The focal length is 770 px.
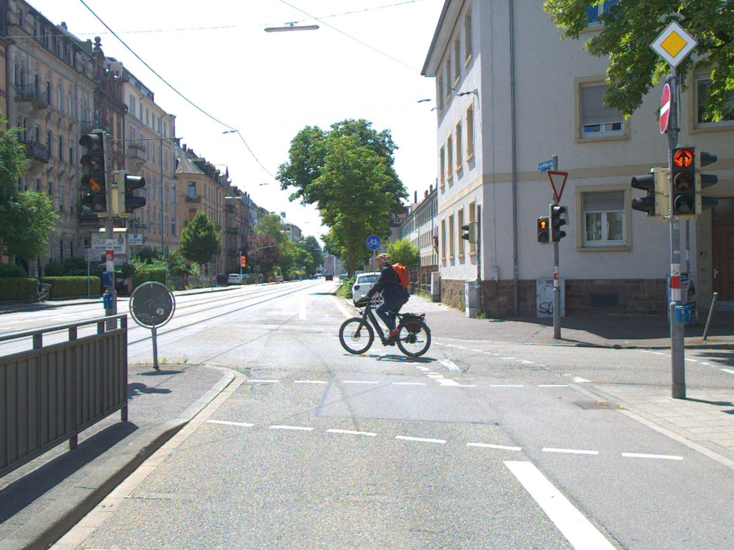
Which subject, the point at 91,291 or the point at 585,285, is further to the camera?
the point at 91,291

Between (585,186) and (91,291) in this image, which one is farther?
(91,291)

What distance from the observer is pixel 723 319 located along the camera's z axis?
65.4 feet

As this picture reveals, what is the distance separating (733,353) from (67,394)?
12.3 metres

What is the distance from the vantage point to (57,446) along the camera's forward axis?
5.63 metres

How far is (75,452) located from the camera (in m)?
6.13

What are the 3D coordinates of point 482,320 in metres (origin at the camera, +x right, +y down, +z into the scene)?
(3.35, 1.27, 22.44)

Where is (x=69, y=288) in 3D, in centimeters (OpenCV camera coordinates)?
(-1747, 76, 4519)

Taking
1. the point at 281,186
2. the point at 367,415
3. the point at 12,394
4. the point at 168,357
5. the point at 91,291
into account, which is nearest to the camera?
the point at 12,394

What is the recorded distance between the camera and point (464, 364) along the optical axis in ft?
43.6

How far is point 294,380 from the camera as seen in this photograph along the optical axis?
438 inches

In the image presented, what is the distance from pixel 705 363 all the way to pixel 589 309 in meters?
9.66

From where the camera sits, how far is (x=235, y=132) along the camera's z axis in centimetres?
2416

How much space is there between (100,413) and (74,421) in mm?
573

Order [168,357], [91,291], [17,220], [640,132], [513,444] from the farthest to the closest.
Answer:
[91,291] > [17,220] > [640,132] > [168,357] > [513,444]

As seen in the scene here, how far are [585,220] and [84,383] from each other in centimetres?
1862

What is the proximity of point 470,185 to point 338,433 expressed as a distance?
1886 cm

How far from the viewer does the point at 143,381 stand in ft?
35.1

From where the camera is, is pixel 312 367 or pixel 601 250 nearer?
pixel 312 367

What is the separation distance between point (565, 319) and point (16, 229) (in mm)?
26949

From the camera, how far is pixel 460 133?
28.7 metres

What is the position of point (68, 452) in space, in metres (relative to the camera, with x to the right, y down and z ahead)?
(-2.33, 1.32, 6.01)

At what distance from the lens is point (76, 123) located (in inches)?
2431
